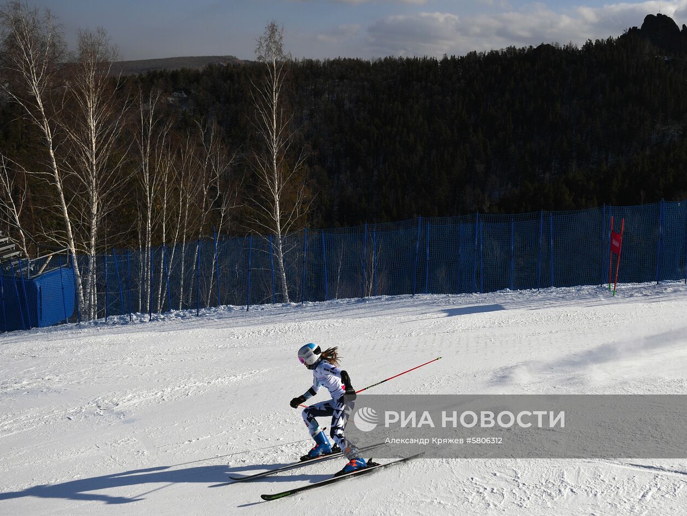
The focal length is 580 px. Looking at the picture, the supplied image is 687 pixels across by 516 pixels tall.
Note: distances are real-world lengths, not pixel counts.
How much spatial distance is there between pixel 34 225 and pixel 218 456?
23.4 meters

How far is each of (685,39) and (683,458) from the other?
90.4m

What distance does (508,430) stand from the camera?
26.3 ft

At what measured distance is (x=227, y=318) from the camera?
1846 cm

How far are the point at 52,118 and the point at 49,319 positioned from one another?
24.5ft

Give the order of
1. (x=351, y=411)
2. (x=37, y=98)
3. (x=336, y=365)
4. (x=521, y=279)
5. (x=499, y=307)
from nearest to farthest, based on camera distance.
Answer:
(x=336, y=365), (x=351, y=411), (x=499, y=307), (x=37, y=98), (x=521, y=279)

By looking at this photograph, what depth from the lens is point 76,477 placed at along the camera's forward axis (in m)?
7.41

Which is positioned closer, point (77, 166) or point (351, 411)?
point (351, 411)

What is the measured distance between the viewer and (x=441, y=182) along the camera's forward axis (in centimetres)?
6115

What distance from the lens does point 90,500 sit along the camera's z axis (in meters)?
6.74

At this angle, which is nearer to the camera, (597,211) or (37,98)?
(37,98)

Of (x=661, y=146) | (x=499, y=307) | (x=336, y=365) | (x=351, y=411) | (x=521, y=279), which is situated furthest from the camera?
(x=661, y=146)

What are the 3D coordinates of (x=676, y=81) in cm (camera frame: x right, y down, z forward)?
(3474, -1834, 6026)

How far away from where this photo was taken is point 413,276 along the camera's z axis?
1917cm

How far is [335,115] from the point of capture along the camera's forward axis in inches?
2985

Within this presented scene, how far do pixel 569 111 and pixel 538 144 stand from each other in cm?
617

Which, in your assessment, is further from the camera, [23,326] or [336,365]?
[23,326]

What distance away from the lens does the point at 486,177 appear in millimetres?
62429

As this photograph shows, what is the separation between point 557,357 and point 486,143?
56.2 meters

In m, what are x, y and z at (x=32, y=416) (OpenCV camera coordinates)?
(-5.37, 2.73, 9.99)

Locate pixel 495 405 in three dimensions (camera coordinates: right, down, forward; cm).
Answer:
(234, 227, 890)

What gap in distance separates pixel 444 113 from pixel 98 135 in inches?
2137

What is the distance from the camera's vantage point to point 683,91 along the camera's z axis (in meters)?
58.9
